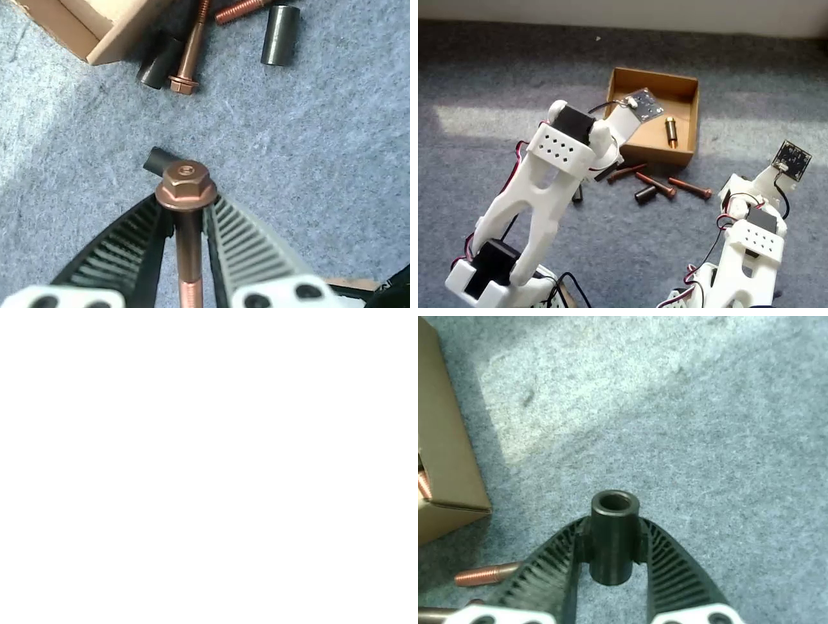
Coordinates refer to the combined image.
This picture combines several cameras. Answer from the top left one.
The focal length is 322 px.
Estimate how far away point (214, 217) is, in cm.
11.1
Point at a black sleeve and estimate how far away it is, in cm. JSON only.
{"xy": [156, 161], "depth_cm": 22.6}
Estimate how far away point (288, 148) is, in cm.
23.0
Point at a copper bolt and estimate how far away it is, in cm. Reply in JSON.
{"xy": [186, 187], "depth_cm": 11.4}
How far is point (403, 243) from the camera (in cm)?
24.4
